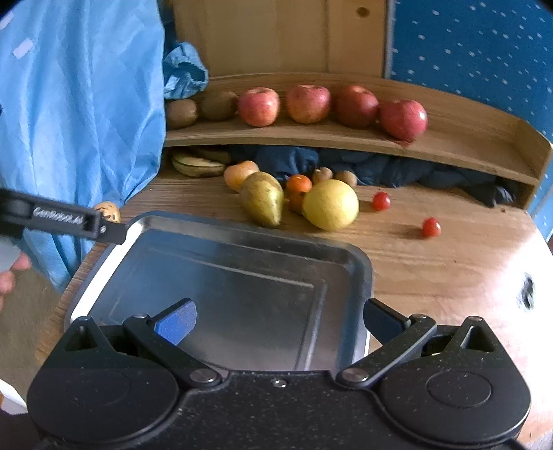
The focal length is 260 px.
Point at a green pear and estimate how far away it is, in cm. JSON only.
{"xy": [263, 203], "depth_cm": 28.0}
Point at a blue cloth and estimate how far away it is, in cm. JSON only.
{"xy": [80, 114], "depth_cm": 23.2}
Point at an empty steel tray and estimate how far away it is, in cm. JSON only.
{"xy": [356, 263], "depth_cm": 24.5}
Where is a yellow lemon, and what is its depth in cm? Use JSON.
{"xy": [330, 204], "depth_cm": 25.9}
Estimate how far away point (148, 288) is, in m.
0.246
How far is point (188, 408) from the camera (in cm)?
4.3
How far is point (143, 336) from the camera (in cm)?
7.0
